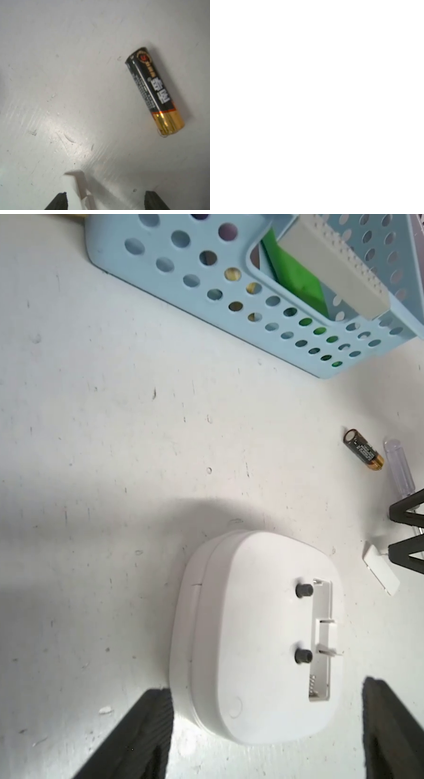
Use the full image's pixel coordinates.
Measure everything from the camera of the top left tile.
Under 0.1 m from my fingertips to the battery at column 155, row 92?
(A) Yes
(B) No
A
